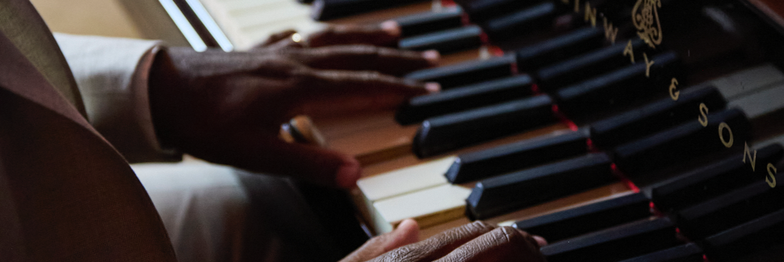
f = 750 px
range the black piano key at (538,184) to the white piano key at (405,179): 7.1 centimetres.
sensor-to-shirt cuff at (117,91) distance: 45.5 centimetres.
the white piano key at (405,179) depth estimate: 40.8 centimetres.
